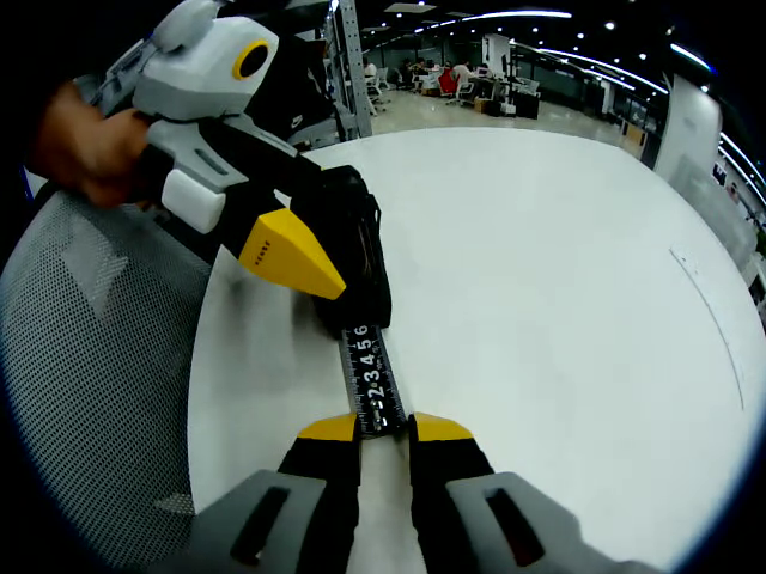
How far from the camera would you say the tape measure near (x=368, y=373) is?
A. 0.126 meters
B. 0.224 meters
A
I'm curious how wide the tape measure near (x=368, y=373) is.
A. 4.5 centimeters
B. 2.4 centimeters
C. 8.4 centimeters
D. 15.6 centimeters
B
